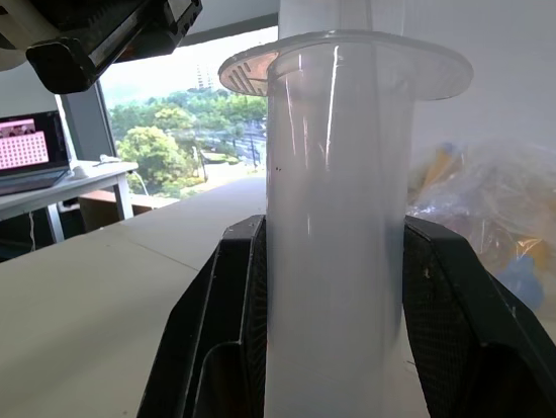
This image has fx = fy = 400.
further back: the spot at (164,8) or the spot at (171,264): the spot at (171,264)
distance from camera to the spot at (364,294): 84 millimetres
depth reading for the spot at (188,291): 69 millimetres
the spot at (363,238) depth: 83 millimetres
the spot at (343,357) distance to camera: 85 millimetres
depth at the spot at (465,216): 366 millimetres
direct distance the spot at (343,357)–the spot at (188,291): 38 millimetres
